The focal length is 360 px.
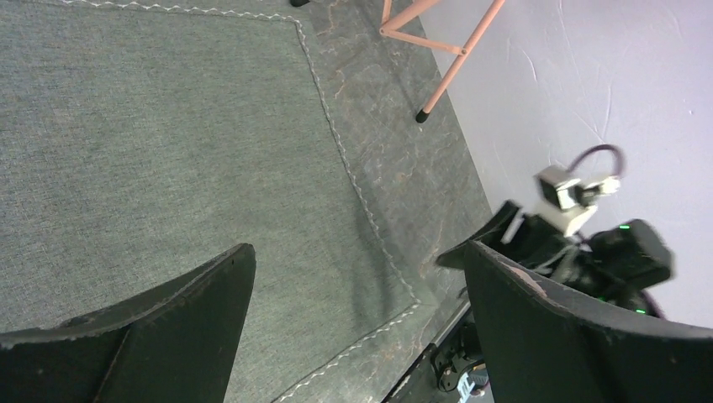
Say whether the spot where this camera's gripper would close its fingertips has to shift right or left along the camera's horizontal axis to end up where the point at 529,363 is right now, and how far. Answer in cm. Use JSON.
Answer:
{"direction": "right", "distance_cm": 4.4}

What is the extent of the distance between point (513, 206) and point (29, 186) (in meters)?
0.480

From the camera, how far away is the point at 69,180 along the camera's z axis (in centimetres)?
31.3

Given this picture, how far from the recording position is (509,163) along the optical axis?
79.0 centimetres

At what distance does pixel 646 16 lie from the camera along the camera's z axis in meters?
0.572

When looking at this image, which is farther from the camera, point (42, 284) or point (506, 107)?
point (506, 107)

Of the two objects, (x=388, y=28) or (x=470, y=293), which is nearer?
(x=470, y=293)

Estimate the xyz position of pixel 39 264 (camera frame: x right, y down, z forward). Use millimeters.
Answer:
(-261, 50, 290)

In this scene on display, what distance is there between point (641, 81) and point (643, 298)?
39.2cm

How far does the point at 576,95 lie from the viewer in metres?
0.670

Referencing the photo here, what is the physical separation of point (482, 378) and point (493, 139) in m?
0.484

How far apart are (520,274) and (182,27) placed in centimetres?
45.1

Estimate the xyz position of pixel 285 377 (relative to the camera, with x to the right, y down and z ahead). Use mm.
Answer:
(-88, 201, 415)

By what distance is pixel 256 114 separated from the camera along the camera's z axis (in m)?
0.452

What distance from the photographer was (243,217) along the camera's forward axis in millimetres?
416

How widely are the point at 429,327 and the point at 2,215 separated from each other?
54.4 centimetres

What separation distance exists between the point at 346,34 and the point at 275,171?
0.291 m

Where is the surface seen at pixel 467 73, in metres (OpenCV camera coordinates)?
(0.225, -0.278, 0.779)

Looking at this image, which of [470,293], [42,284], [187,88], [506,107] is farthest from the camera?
[506,107]

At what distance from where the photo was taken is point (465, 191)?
76.5cm

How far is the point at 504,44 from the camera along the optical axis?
2.348 ft

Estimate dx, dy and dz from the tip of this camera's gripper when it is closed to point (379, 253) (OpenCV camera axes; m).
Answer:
(0.028, 0.060, 0.406)

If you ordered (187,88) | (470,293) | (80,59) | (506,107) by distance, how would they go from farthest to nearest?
(506,107) → (187,88) → (80,59) → (470,293)

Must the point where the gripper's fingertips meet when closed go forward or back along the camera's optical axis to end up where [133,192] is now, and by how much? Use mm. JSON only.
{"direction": "forward", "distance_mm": 195}

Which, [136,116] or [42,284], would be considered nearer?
[42,284]

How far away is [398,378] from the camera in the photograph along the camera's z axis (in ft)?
1.757

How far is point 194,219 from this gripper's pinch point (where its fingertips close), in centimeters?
28.8
